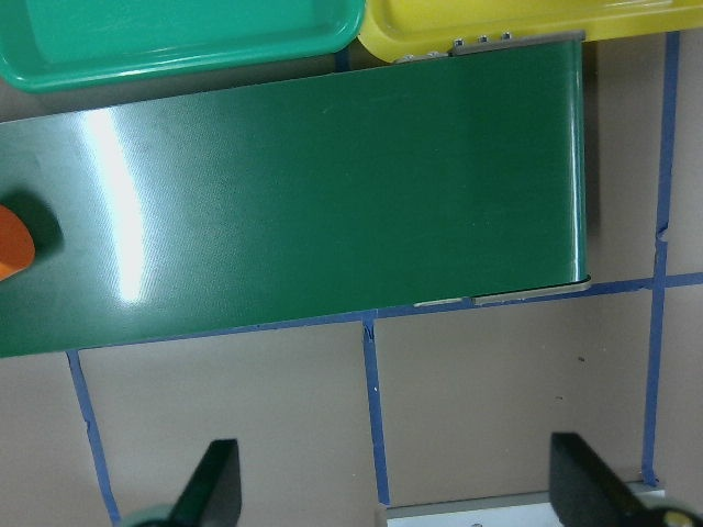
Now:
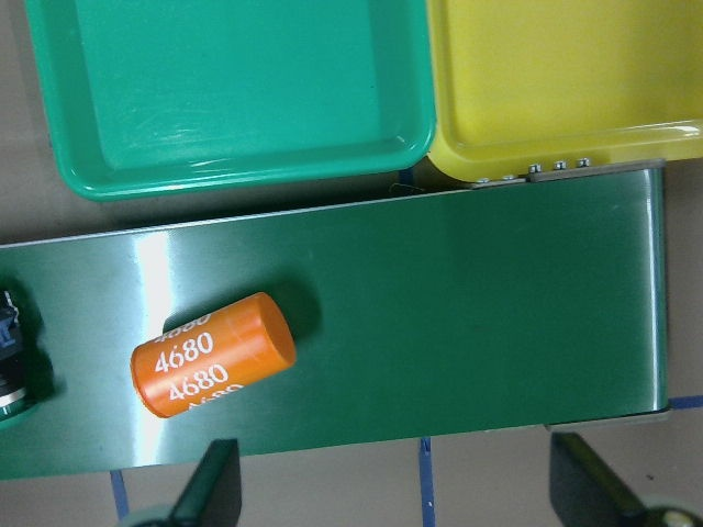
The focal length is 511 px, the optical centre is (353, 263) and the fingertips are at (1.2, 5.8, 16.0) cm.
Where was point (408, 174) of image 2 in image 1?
[344, 61]
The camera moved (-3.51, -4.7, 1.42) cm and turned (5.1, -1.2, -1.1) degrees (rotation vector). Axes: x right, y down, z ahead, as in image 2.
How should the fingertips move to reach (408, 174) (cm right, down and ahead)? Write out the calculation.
Match in image 1: (344, 61)
Lens distortion: small
Corrected for the turn = (344, 61) rotated by (-5.1, 1.2, 1.1) degrees = (358, 112)
Shift in y = 112 - 174 = -62 px
Pixels from centre = 112 - 263 = -151 px
Depth = (focal length * move down - pixels from centre * move ahead) / shift = (511 * (-4.7) - (-151) * 1.42) / (-62) = (-2401.7 - (-214.42)) / (-62) = -2187.28 / (-62) = 35.3 cm
Right of the camera = (x - centre x) * depth / focal length = (408 - 353) * 35.3 / 511 = 3.8 cm
Down from the camera = (y - centre y) * depth / focal length = (174 - 263) * 35.3 / 511 = -6.1 cm
From the fingertips = (right, down, depth) - fingertips = (3.8, -6.1, 35.3) - (1.2, 5.8, 16.0) = (2.6, -11.9, 19.3) cm
If I closed now, would that point be between the fingertips? no
